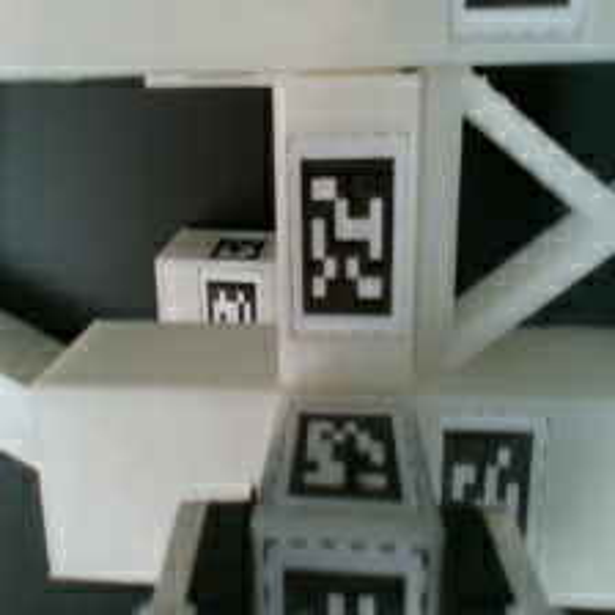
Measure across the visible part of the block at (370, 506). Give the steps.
Physical size ≈ 2.7 cm
Endpoints: (256, 506), (432, 506)
Apparent size = 432 - 256 = 176 px
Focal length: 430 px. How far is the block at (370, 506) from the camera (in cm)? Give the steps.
Distance from the camera = focal length * physical size / apparent size = 430 * 2.7 / 176 = 6.6 cm
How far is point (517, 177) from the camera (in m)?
0.183
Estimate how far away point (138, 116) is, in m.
0.194
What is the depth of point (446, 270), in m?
0.105
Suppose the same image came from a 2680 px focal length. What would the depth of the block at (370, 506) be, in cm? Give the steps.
Distance from the camera = focal length * physical size / apparent size = 2680 * 2.7 / 176 = 41.1 cm
